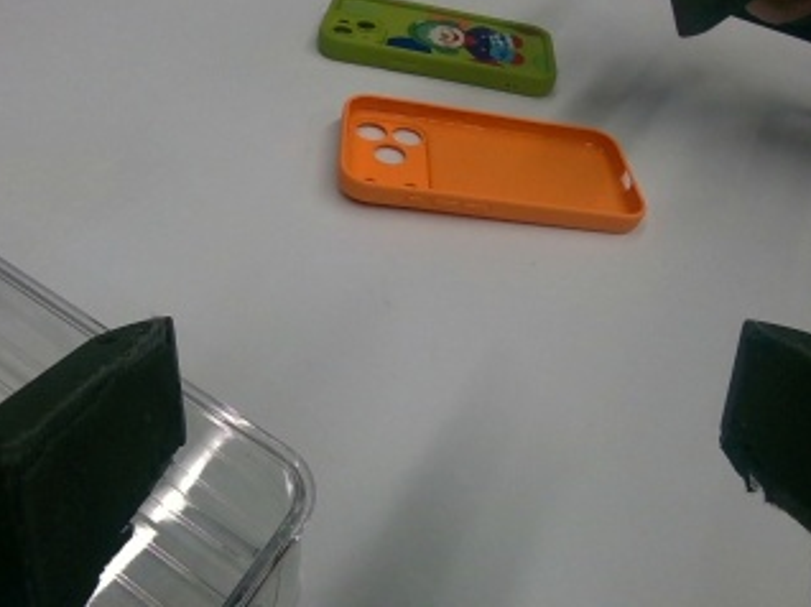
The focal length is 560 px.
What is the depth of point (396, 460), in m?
0.18
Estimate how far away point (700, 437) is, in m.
0.21
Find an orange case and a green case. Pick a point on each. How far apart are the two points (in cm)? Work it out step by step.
Orange case: at (432, 156), depth ≈ 28.9 cm
Green case: at (394, 34), depth ≈ 35.2 cm
Offset across the image ≈ 9.7 cm
Depth offset = 35.2 − 28.9 = 6.3 cm
Straight-line distance = √(offset across the image² + depth offset²) = √(9.7² + 6.3²) = 11.6 cm
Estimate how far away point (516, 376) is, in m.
0.21
